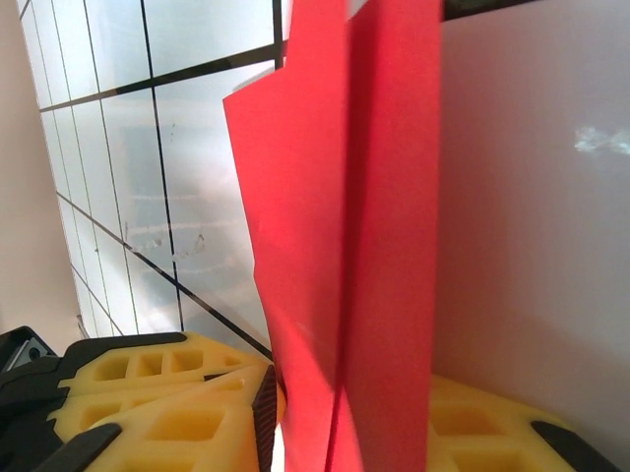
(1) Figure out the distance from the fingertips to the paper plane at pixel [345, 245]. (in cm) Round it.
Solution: 4 centimeters
